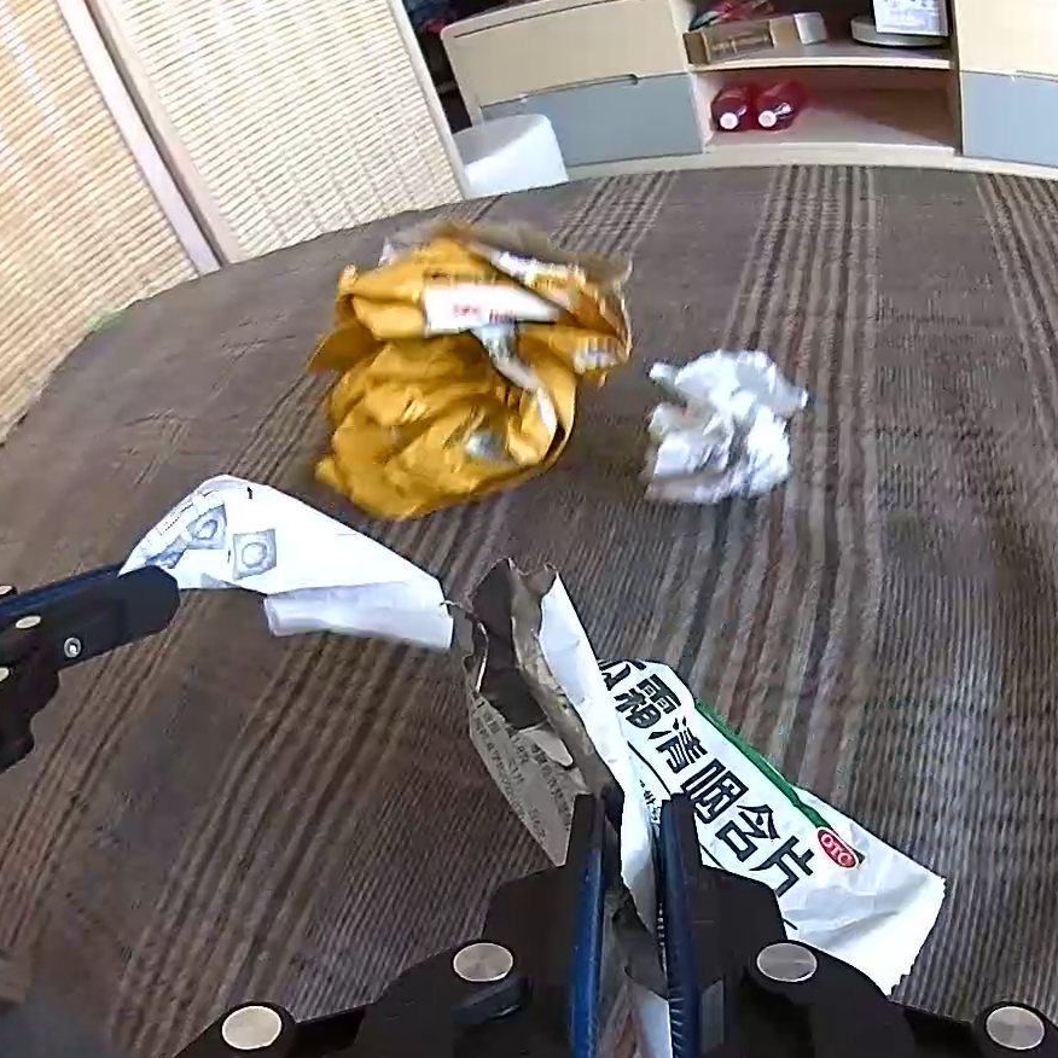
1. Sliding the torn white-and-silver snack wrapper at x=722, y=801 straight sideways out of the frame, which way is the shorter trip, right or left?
Right
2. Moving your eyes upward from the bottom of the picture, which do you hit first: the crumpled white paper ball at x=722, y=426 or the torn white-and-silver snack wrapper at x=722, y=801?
The torn white-and-silver snack wrapper
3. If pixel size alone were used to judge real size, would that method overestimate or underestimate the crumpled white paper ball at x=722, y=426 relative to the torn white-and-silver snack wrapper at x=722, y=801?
Underestimate
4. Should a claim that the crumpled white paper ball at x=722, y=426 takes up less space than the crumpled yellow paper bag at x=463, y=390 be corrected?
No
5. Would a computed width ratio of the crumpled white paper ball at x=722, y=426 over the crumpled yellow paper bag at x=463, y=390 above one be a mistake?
Yes
